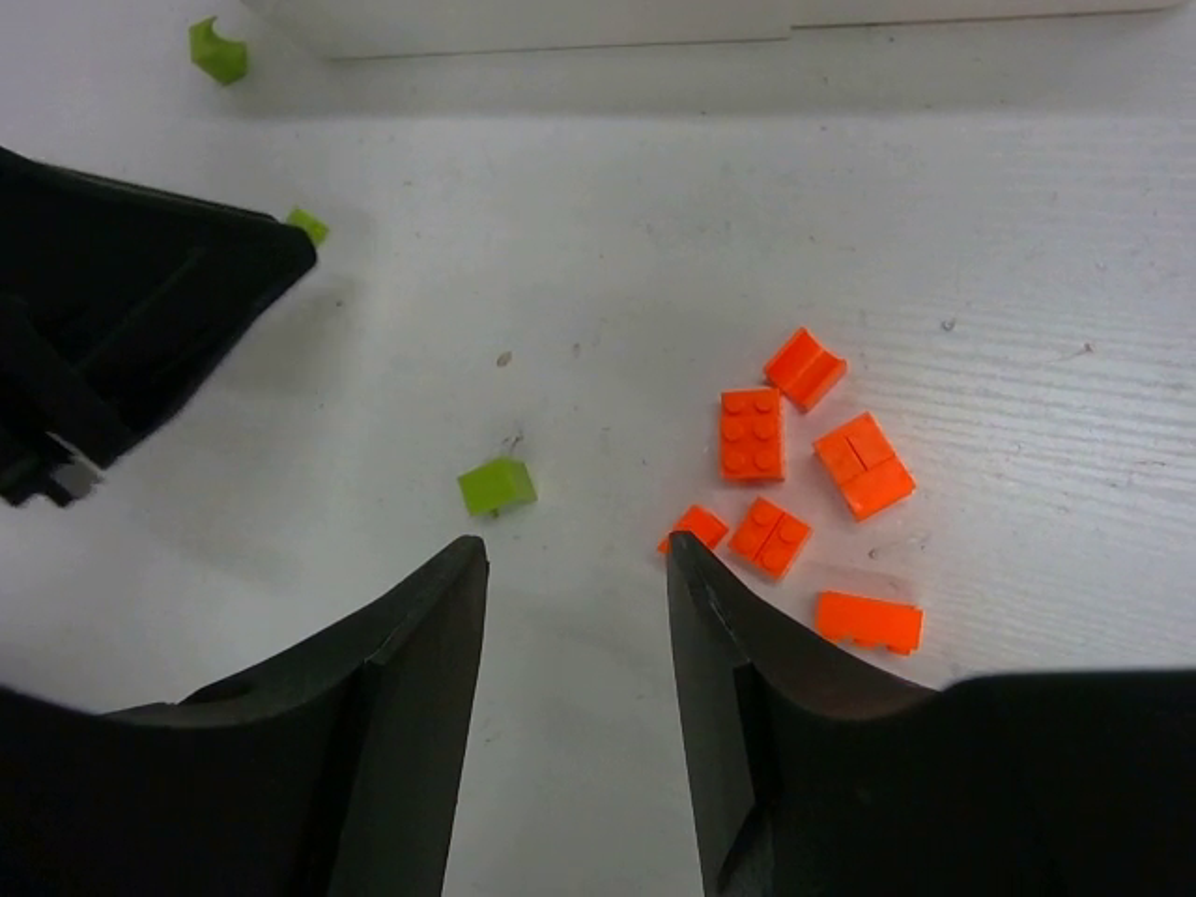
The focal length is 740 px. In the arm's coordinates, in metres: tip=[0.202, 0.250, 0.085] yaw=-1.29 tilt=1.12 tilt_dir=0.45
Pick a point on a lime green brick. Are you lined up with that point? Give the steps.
Lime green brick: pixel (499, 484)
Spot straight below the gripper: (662, 568)
Offset right in the image ≈ -0.043 m
Offset up in the image ≈ 0.025 m
Image right, in the arm's axes = (cos(yaw), sin(yaw)) = (cos(-1.29), sin(-1.29)) = (0.277, -0.961)
Image up, in the arm's axes = (-sin(yaw), cos(yaw)) = (0.961, 0.277)
Move = offset right × image right + offset up × image up = -0.043 × (0.277, -0.961) + 0.025 × (0.961, 0.277) = (0.012, 0.048) m
New position = tip + move = (0.202, 0.250) + (0.012, 0.048) = (0.214, 0.298) m
Distance to move = √(0.012² + 0.048²) = 0.049 m
Lined up (within 0.02 m)? 0.049 ≥ 0.02, so no
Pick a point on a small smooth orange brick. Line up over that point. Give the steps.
Small smooth orange brick: pixel (750, 428)
Spot straight below the gripper: (662, 568)
Offset right in the image ≈ 0.029 m
Offset up in the image ≈ 0.035 m
Image right, in the arm's axes = (cos(yaw), sin(yaw)) = (cos(-1.29), sin(-1.29)) = (0.277, -0.961)
Image up, in the arm's axes = (-sin(yaw), cos(yaw)) = (0.961, 0.277)
Move = offset right × image right + offset up × image up = 0.029 × (0.277, -0.961) + 0.035 × (0.961, 0.277) = (0.042, -0.018) m
New position = tip + move = (0.202, 0.250) + (0.042, -0.018) = (0.244, 0.232) m
Distance to move = √(0.042² + (-0.018)²) = 0.046 m
Already lined up (within 0.02 m)? 0.046 ≥ 0.02, so no
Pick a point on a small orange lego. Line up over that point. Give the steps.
Small orange lego: pixel (804, 369)
Spot straight below the gripper: (662, 568)
Offset right in the image ≈ 0.043 m
Offset up in the image ≈ 0.052 m
Image right, in the arm's axes = (cos(yaw), sin(yaw)) = (cos(-1.29), sin(-1.29)) = (0.277, -0.961)
Image up, in the arm's axes = (-sin(yaw), cos(yaw)) = (0.961, 0.277)
Move = offset right × image right + offset up × image up = 0.043 × (0.277, -0.961) + 0.052 × (0.961, 0.277) = (0.062, -0.027) m
New position = tip + move = (0.202, 0.250) + (0.062, -0.027) = (0.264, 0.223) m
Distance to move = √(0.062² + (-0.027)²) = 0.068 m
Already lined up (within 0.02 m)? 0.068 ≥ 0.02, so no
